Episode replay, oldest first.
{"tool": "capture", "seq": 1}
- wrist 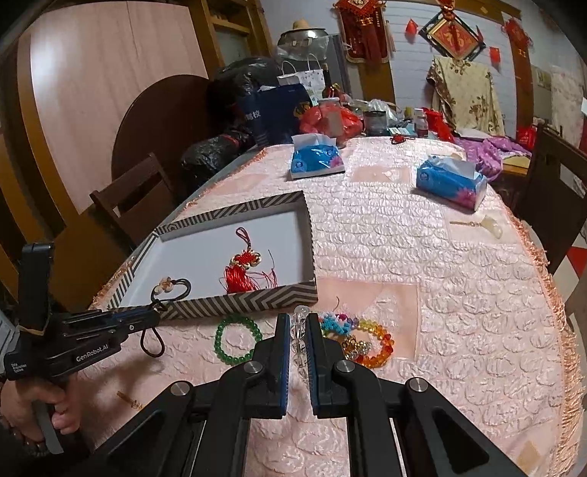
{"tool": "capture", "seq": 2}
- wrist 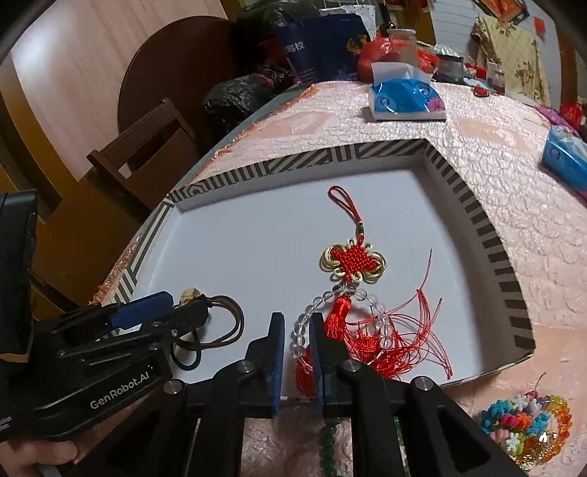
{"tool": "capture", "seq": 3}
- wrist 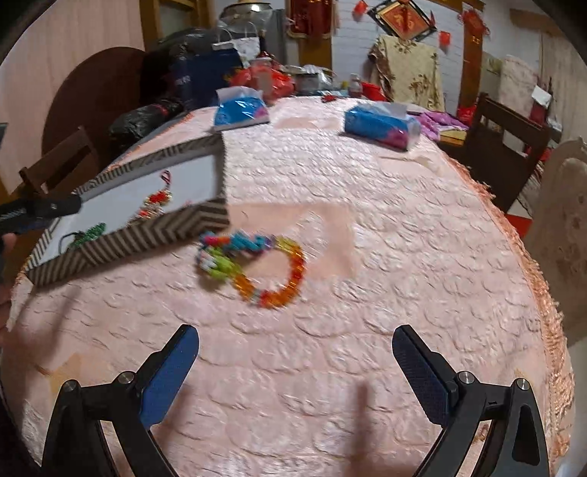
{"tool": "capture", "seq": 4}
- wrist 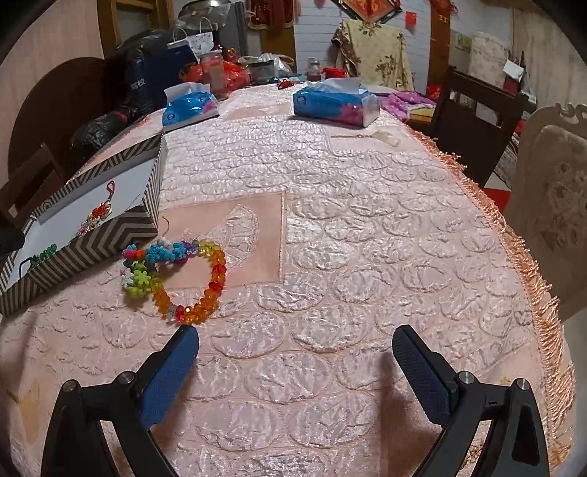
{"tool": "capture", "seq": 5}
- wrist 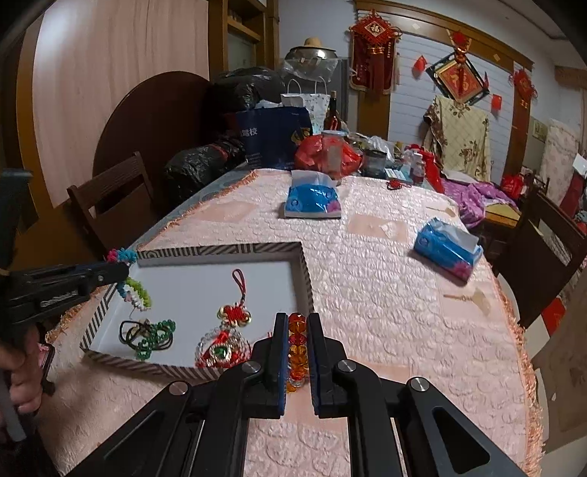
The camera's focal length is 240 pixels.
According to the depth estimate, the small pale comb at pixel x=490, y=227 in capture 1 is 29.1 cm from the camera.
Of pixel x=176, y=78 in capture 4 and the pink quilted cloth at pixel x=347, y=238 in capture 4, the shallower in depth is the pink quilted cloth at pixel x=347, y=238 in capture 4.
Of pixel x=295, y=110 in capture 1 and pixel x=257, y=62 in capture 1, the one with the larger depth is pixel x=257, y=62 in capture 1.
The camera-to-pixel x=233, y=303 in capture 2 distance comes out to 18.1 cm.
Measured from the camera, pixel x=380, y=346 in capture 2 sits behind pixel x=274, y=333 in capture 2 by 2.7 cm.
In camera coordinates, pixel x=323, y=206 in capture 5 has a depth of 53.4 cm.
